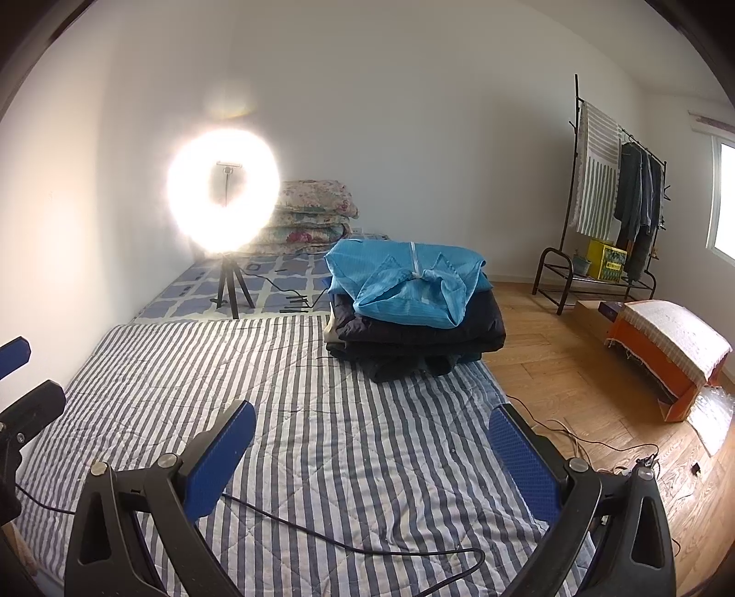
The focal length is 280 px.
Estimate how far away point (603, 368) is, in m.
1.023
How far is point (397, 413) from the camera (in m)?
0.395
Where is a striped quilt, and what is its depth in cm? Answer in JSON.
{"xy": [394, 465], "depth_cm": 31.1}
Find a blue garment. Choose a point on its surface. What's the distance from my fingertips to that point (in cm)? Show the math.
Where the fingertips would meet: at (372, 394), depth ~ 12.9 cm
Blue garment: at (399, 283), depth ~ 47.5 cm
Ahead = object depth - fingertip depth = 47.5 - 12.9 = 34.6 cm
Right of the fingertips ~ 4.8 cm
Down from the fingertips ~ -9.4 cm
Straight-line distance = sqrt(ahead**2 + right**2 + down**2) = sqrt(34.6**2 + 4.8**2 + (-9.4)**2) = 36.2 cm
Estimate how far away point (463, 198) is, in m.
1.654
